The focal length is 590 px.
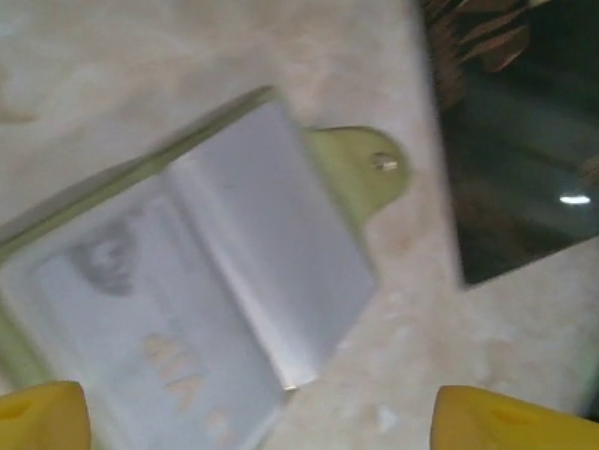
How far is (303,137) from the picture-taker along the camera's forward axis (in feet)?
0.871

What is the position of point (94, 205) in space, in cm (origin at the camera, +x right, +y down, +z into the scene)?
(-6.6, -0.6, 18.5)

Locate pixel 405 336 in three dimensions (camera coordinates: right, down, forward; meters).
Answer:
(0.051, 0.053, 0.293)

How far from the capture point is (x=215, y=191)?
21.5 cm

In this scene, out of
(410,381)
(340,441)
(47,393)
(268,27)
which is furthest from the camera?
(410,381)

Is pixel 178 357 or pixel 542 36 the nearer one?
pixel 542 36

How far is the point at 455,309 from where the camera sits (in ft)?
1.088

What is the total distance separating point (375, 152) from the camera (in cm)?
29.1

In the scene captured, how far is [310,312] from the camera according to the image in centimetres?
23.6

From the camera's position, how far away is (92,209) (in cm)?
18.4

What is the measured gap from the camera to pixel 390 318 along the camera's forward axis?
0.289 metres

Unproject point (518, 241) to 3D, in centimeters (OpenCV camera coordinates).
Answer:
(4.9, 0.4, 13.6)

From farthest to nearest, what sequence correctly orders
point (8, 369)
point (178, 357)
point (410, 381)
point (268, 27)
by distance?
point (410, 381) → point (268, 27) → point (178, 357) → point (8, 369)

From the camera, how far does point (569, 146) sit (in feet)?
0.406

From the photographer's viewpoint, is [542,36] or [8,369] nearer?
[542,36]

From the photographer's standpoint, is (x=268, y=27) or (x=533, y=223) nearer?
(x=533, y=223)

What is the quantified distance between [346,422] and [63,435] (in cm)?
18.4

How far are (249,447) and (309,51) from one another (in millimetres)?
182

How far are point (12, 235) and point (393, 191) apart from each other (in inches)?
7.05

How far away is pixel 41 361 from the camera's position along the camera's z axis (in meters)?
0.163

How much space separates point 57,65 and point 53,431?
0.471ft

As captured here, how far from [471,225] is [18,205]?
0.127 m
